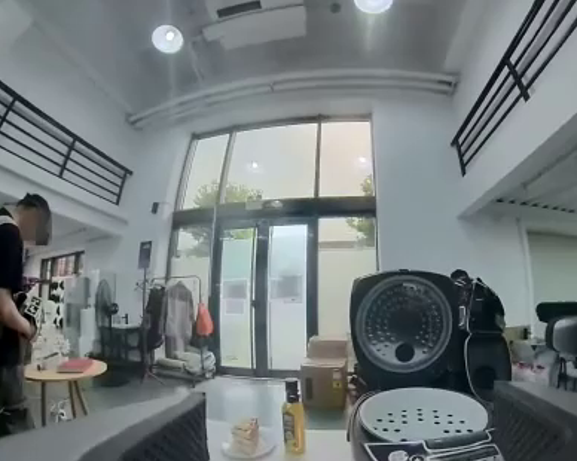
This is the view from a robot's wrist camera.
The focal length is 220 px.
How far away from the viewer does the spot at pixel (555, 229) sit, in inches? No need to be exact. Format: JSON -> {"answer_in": 79}
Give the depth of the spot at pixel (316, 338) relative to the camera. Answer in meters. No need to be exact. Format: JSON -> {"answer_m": 2.55}
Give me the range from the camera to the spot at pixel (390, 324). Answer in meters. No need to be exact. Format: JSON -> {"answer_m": 0.44}
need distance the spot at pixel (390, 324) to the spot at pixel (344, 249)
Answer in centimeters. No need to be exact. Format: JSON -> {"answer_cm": 283}
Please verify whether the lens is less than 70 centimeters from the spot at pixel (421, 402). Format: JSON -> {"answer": true}
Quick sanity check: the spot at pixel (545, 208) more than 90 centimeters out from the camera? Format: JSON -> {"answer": true}
